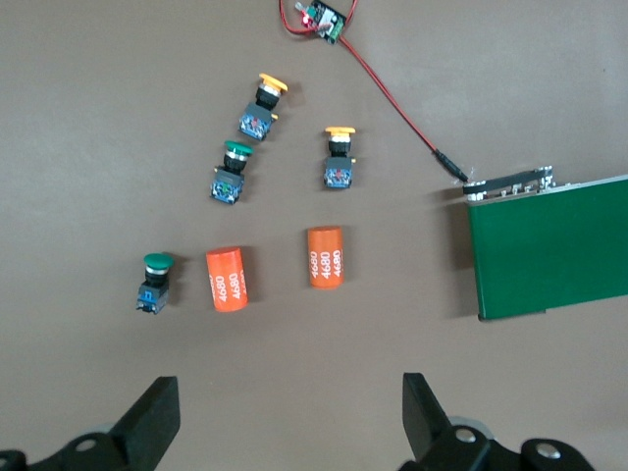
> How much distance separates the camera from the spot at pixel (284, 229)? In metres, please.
~0.537 meters
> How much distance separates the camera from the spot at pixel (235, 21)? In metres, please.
~0.483 meters
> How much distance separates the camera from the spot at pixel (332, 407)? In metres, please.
~0.588 meters
